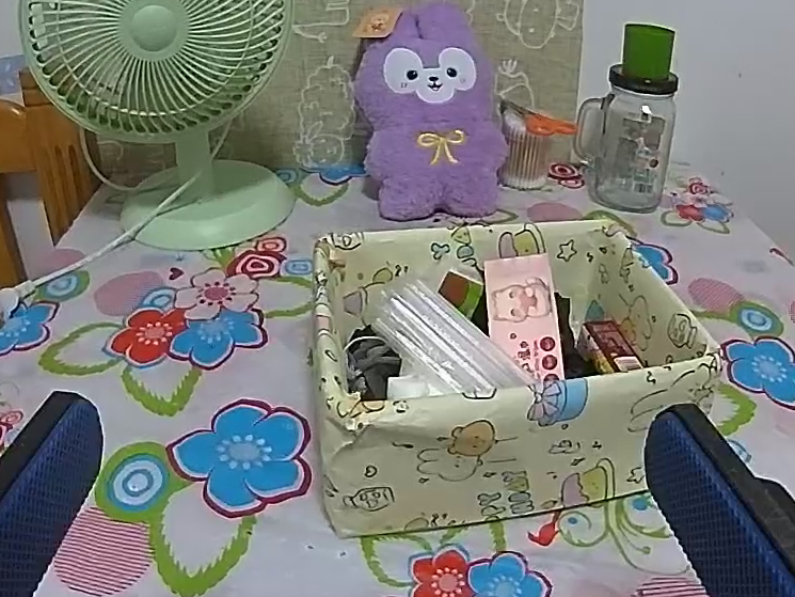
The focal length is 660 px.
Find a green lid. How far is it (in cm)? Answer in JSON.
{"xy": [649, 51], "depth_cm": 58.3}
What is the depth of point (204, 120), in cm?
53.3
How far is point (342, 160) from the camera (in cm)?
75.5
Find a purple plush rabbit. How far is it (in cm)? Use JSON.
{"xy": [432, 123], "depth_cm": 61.4}
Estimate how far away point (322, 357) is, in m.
0.294
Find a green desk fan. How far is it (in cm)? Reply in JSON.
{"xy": [160, 40], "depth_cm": 45.5}
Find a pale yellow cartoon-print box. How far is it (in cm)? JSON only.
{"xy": [501, 430], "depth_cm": 27.0}
